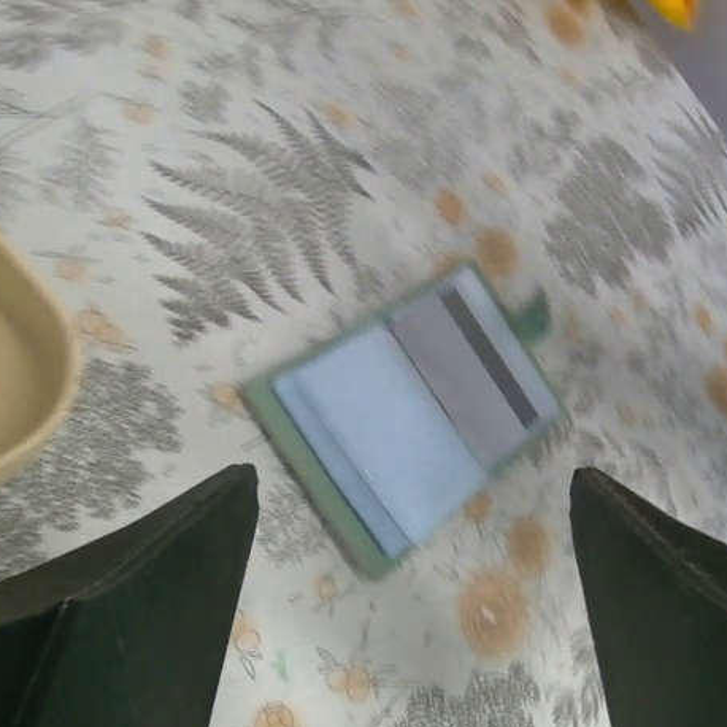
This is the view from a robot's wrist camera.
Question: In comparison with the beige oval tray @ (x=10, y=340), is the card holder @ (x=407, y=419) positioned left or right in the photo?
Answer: right

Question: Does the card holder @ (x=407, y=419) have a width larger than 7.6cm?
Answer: yes

